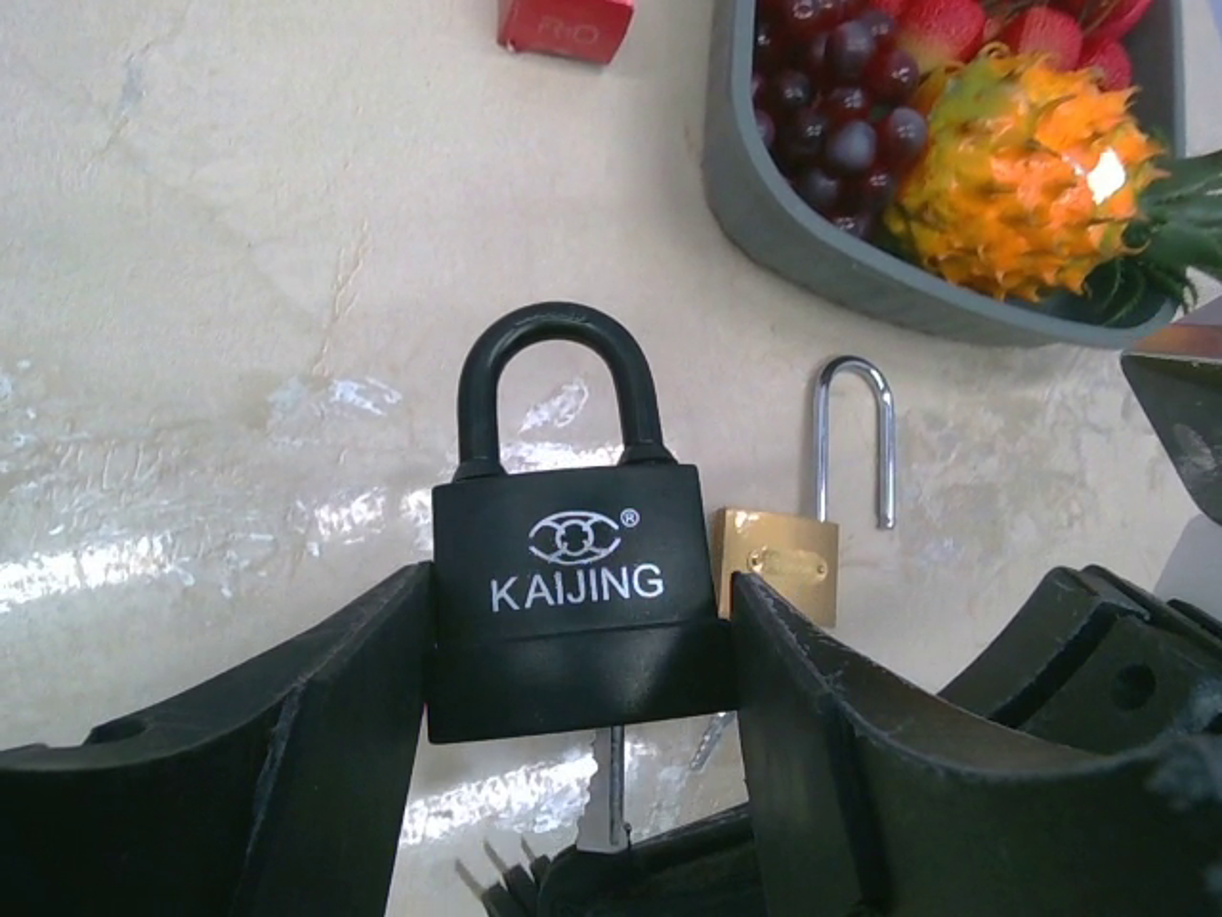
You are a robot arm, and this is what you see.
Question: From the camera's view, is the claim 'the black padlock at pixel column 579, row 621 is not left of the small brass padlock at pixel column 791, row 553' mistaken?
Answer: yes

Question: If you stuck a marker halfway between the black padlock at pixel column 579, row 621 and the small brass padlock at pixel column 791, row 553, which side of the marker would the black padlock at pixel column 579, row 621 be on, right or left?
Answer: left

